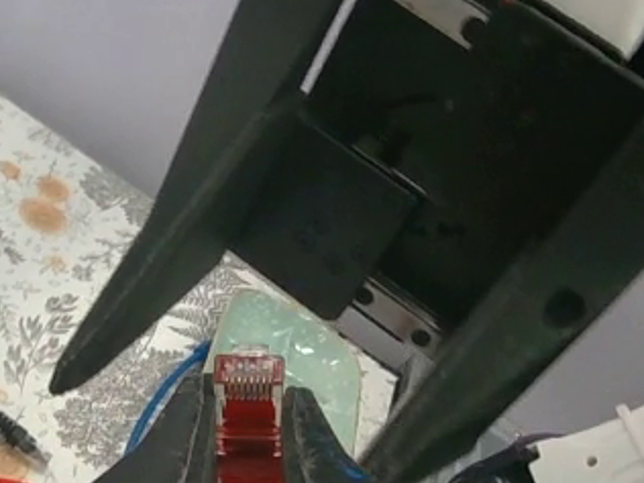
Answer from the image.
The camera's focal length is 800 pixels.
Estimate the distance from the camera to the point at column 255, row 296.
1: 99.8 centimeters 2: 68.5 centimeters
2
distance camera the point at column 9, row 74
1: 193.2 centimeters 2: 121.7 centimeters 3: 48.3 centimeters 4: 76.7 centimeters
4
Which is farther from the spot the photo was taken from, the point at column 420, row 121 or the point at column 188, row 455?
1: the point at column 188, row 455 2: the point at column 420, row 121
2
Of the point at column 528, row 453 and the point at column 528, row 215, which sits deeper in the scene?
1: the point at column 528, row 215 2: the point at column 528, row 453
2
